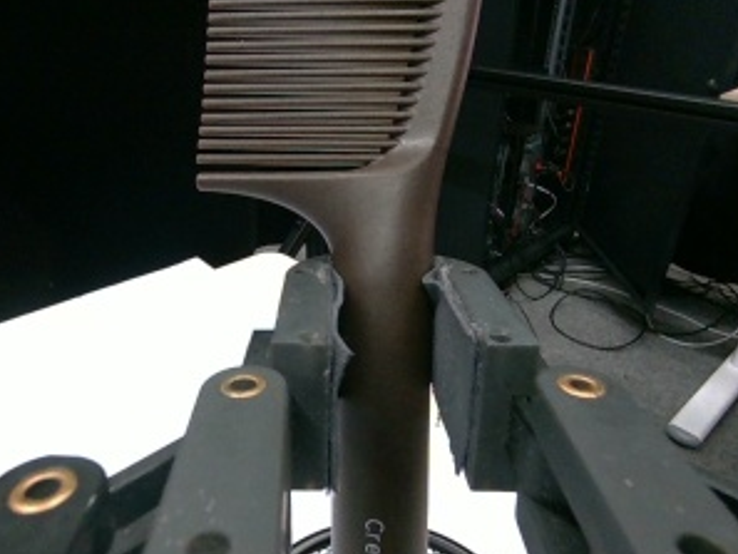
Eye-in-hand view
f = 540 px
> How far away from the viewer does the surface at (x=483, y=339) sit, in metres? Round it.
~0.07 metres
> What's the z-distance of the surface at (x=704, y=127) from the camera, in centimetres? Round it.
~83 centimetres
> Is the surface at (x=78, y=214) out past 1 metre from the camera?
no
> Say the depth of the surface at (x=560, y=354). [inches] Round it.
~60 inches
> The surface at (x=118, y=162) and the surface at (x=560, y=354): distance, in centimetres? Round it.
~126 centimetres
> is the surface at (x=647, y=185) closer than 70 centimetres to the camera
no
